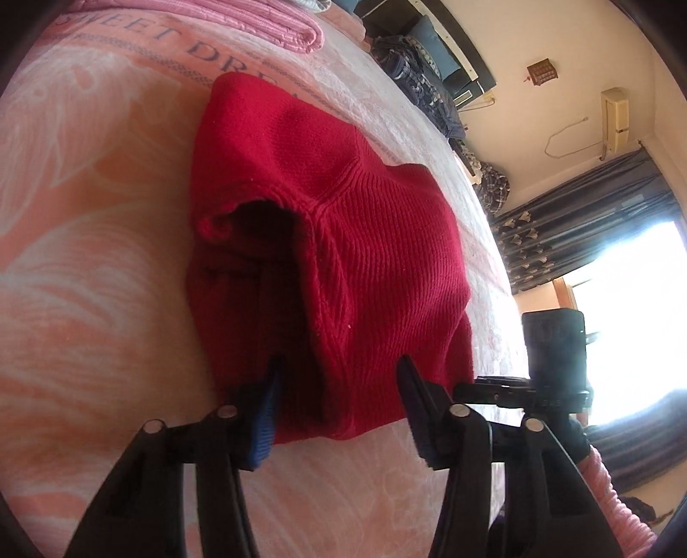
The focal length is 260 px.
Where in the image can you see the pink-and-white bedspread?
(86, 266)

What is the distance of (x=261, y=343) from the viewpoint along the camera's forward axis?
115 mm

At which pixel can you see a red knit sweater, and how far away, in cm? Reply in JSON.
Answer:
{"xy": [344, 223], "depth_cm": 14.2}

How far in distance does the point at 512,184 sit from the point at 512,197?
0.609ft

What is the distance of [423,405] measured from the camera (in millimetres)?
81

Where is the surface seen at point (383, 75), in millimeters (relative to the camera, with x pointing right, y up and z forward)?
(158, 839, 755)

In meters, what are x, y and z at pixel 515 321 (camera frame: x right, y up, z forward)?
(0.634, -0.107, 0.812)

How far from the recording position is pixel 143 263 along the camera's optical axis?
9.0 centimetres

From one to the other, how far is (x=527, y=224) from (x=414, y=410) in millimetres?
2975

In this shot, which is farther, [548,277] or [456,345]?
[548,277]

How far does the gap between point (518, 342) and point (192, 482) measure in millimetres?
936

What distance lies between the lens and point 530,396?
16.2 centimetres

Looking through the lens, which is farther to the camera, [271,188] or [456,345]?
[456,345]

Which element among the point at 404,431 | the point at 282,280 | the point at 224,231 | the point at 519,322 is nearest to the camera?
the point at 224,231

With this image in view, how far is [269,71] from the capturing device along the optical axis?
0.209m

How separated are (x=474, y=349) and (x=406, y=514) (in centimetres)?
26.4

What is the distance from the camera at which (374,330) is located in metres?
0.138

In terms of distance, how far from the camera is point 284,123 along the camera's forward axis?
142mm

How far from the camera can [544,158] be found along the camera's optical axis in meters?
1.830
